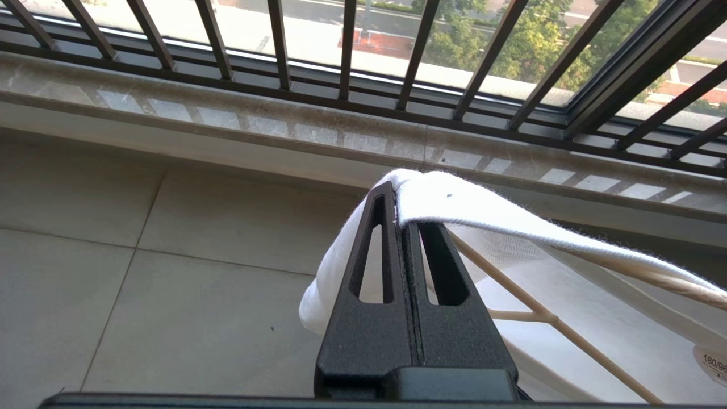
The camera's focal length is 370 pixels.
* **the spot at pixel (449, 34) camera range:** 764 millimetres
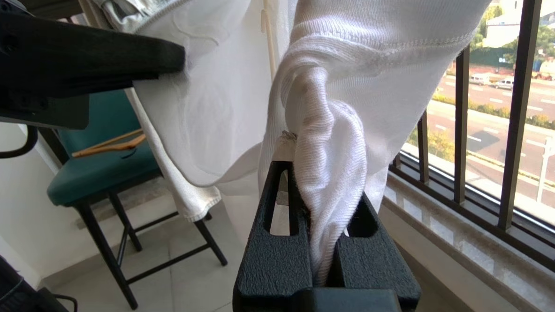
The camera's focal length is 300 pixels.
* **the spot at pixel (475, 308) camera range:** 840 millimetres
